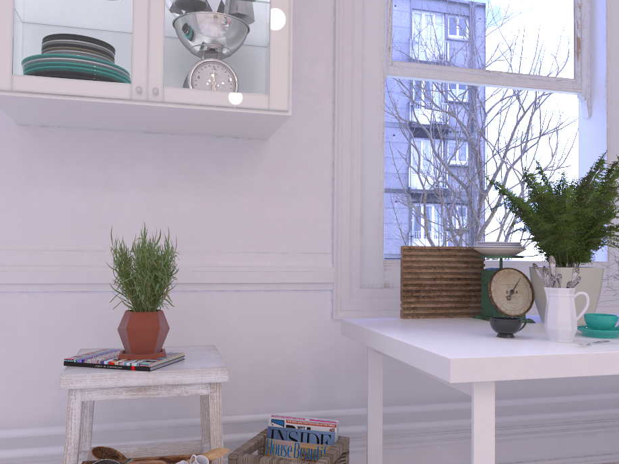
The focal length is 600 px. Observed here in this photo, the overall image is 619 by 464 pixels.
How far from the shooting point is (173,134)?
2.07m

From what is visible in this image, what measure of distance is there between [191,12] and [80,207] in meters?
0.74

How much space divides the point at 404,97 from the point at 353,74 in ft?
12.6

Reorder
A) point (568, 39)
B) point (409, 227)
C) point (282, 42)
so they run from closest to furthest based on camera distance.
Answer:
point (282, 42), point (568, 39), point (409, 227)

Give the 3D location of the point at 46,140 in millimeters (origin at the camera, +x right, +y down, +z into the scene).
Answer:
(-861, -299, 1967)

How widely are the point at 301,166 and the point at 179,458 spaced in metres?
1.10

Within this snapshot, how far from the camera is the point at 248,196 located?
2127 millimetres

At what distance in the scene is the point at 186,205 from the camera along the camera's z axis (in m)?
2.07

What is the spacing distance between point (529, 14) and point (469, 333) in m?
1.68

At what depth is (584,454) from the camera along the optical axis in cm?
238

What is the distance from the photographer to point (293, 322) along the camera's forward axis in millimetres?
2150

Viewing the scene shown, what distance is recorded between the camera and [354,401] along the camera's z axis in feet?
7.21

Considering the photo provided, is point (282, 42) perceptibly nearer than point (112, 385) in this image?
No

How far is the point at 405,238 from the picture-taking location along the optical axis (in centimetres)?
587

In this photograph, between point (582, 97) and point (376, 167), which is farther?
point (582, 97)

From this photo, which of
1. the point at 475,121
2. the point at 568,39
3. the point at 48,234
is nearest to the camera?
the point at 48,234

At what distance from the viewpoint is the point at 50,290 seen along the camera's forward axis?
76.6 inches

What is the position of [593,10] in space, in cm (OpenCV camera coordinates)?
(127, -99, 265)

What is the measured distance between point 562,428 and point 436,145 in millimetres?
3960

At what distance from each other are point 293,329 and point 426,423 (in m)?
0.61

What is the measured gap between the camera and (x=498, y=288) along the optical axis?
6.07 feet

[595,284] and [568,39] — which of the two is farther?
[568,39]

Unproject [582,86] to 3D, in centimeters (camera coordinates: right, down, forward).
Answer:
(121, -65, 264)
